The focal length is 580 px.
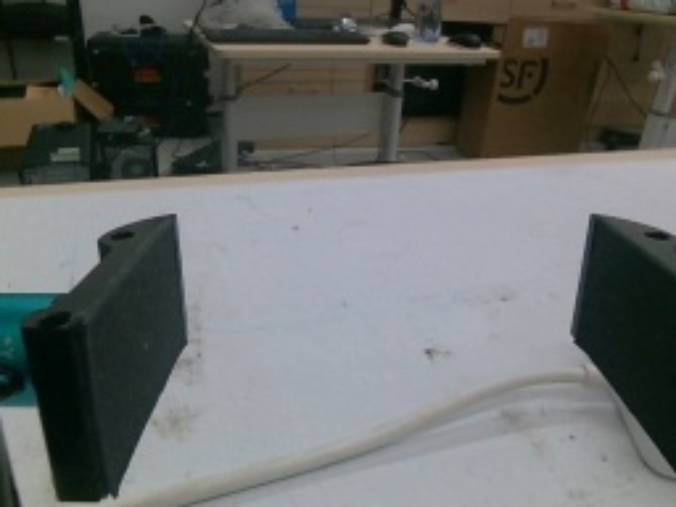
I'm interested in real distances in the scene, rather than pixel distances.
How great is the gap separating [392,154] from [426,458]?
6.305 ft

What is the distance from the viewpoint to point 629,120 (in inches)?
112.45

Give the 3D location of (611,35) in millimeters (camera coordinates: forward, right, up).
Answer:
(2629, 1259, 1004)

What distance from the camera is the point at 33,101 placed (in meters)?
2.122

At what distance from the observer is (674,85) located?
6.956ft

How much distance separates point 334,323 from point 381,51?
129.3cm

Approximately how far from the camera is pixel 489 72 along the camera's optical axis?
2594 mm

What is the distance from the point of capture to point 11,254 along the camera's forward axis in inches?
13.65

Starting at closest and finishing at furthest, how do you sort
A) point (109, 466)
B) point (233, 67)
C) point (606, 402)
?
point (109, 466) < point (606, 402) < point (233, 67)

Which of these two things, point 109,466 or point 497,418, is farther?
point 497,418

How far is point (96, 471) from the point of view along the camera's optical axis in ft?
0.237

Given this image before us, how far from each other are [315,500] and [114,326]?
0.152m

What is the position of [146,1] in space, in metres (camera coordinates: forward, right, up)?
(2.799, -0.948, 1.249)

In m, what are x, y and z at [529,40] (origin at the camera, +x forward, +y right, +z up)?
(2.529, 0.847, 0.942)

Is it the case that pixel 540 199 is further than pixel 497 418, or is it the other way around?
pixel 540 199

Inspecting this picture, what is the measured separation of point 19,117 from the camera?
2124 mm

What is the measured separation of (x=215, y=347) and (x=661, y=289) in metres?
0.226

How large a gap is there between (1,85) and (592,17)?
2596mm

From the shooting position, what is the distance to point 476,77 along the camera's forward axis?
2.705 meters

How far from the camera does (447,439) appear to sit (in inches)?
9.24

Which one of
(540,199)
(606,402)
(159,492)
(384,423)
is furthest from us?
(540,199)

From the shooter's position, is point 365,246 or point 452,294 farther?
point 365,246

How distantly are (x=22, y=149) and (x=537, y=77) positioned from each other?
220.8 centimetres
